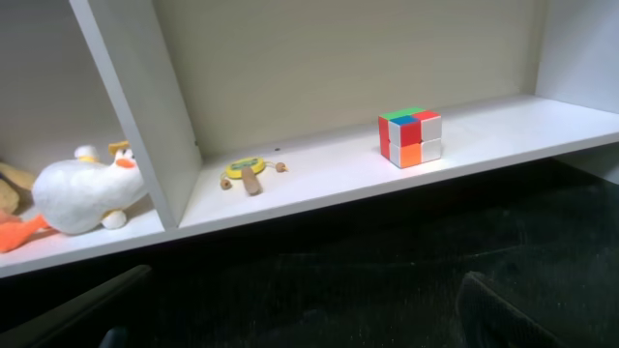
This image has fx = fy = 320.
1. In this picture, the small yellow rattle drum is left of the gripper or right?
left
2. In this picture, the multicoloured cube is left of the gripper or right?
right
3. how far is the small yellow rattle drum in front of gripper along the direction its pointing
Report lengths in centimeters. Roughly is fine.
28
